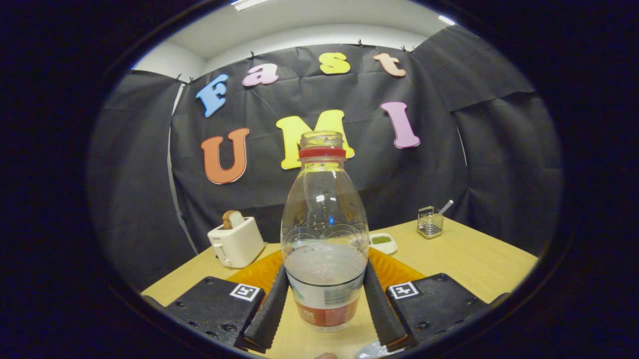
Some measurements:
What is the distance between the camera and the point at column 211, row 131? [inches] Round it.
29 inches
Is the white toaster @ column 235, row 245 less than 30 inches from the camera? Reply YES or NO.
YES
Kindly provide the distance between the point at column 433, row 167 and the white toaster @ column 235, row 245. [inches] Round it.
39 inches
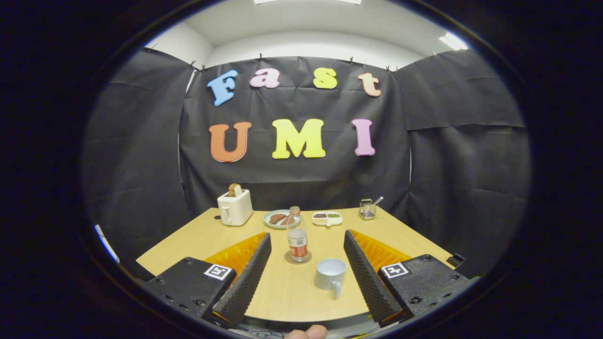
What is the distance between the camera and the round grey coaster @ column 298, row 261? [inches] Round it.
17 inches
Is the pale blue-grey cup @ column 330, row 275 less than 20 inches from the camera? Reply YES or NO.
YES
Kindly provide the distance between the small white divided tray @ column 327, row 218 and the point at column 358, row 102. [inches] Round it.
37 inches
